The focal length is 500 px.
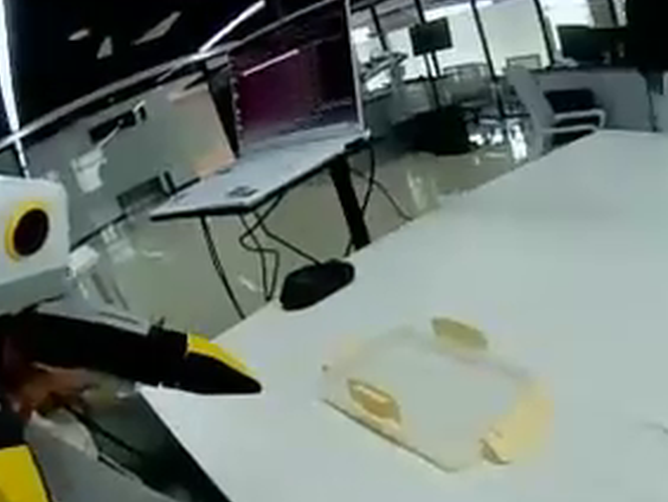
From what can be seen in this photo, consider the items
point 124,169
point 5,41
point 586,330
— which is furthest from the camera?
point 124,169

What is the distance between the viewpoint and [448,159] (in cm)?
446.4

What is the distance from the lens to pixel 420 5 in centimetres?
505.1

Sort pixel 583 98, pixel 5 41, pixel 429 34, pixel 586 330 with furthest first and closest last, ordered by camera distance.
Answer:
pixel 429 34
pixel 5 41
pixel 583 98
pixel 586 330

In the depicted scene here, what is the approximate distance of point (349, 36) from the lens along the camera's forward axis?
2.462 ft

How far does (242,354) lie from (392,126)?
16.052 ft

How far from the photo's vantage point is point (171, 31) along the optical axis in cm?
514.4

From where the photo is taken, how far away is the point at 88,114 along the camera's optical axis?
492.9 cm

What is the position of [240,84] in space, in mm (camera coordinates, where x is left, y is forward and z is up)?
(192, 988, 354)

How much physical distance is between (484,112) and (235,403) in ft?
16.674

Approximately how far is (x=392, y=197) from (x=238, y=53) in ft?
9.335

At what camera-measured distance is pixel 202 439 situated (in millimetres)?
413

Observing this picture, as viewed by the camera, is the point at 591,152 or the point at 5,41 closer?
the point at 591,152

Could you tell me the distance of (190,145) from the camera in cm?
536.9

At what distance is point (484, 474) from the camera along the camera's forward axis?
0.277 m

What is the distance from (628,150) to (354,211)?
57.3cm

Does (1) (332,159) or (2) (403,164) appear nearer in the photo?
(1) (332,159)

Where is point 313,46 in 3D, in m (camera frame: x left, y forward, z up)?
(0.037, 0.810, 0.357)

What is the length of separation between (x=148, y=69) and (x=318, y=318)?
5458mm

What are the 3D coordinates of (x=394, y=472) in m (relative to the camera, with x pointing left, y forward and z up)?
(-0.040, 0.305, -0.146)

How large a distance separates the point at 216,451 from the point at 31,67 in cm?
541.0

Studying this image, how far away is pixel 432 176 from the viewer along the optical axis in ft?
13.266

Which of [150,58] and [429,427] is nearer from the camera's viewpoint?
[429,427]
